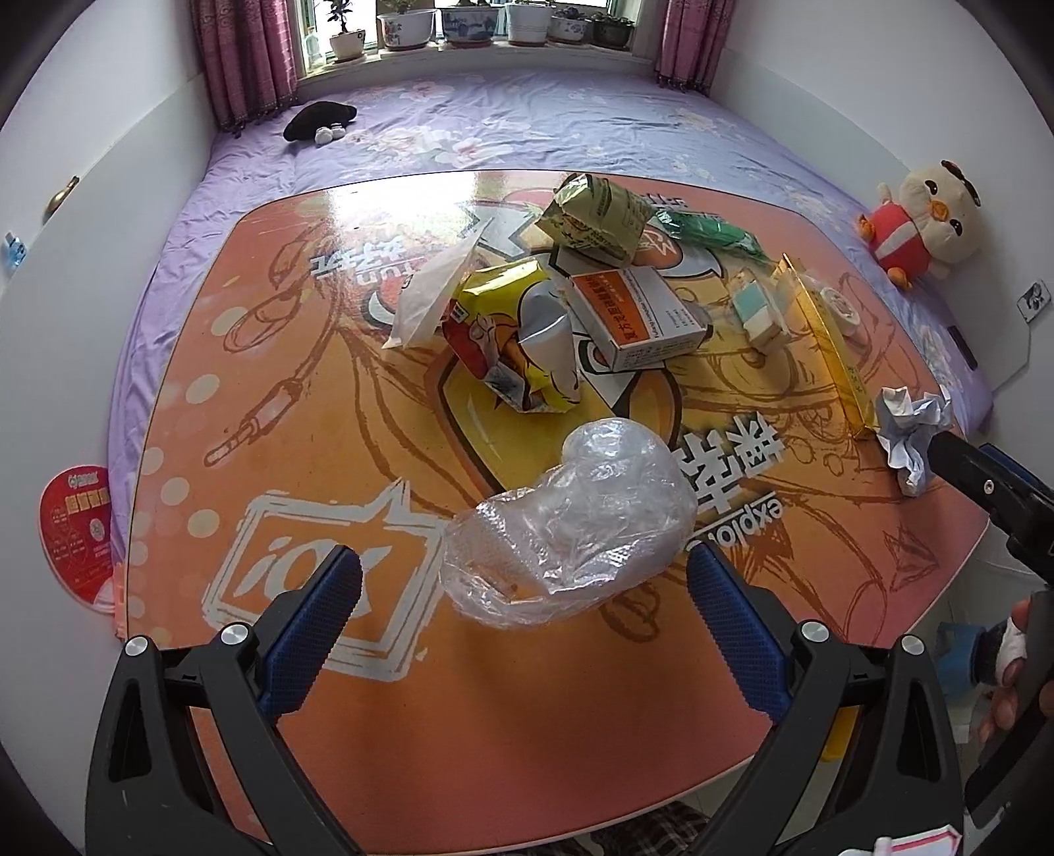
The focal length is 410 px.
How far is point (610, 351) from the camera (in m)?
0.16
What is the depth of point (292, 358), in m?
0.16
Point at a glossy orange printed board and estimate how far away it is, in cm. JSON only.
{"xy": [441, 732], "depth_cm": 9.7}
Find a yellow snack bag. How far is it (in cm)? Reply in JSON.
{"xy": [506, 325], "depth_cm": 14.5}
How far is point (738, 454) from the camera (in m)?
0.16
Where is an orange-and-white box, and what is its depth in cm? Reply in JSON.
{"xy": [627, 310], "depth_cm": 16.9}
